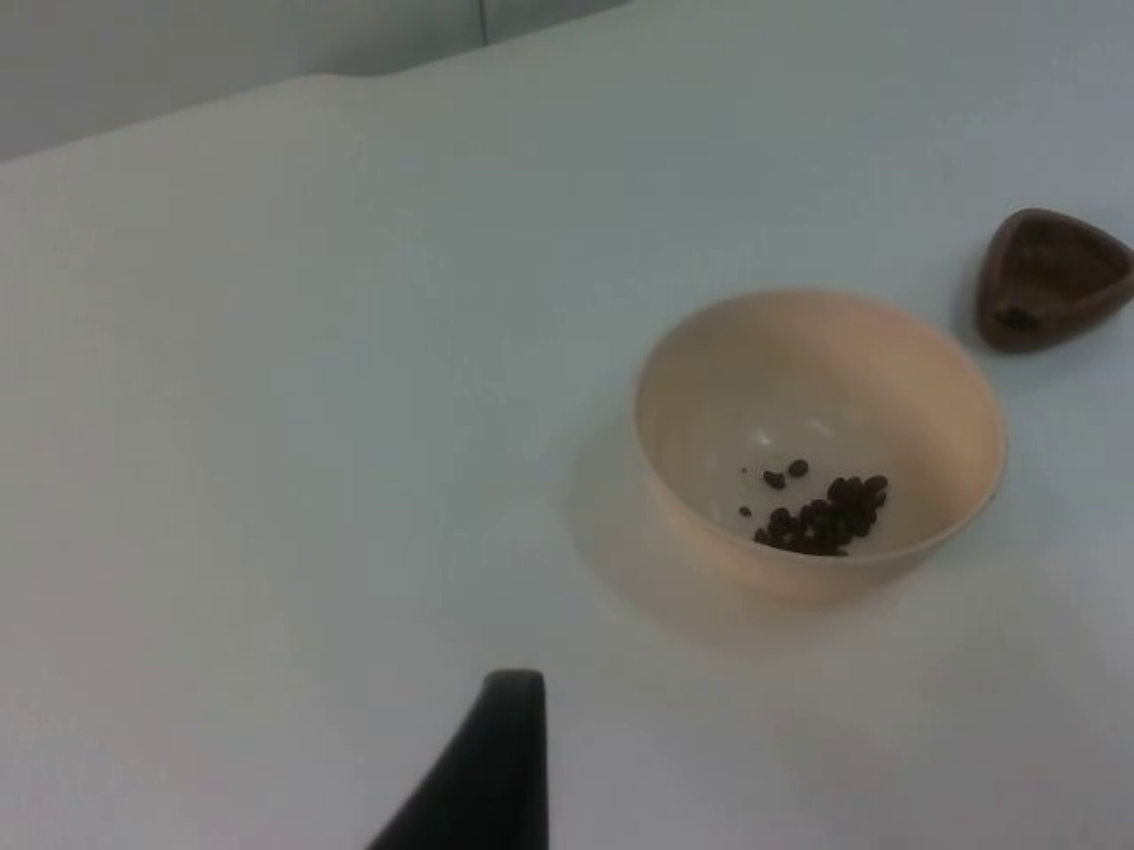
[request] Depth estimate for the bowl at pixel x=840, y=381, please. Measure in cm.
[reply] Approximately 49.0 cm.
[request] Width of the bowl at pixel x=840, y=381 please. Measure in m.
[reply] Somewhere near 0.142 m.
